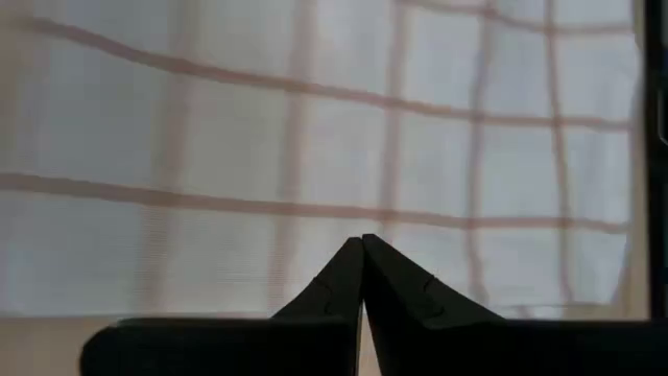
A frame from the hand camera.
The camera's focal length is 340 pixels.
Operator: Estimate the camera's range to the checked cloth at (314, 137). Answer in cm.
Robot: Around 18.6 cm
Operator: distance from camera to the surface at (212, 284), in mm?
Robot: Around 169 mm
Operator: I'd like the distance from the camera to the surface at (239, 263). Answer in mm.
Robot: Around 173 mm
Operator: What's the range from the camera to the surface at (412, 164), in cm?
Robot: Around 20.2 cm
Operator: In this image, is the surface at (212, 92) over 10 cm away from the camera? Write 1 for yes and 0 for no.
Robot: 1
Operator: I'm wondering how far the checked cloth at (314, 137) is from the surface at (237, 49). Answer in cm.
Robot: Around 6.1 cm
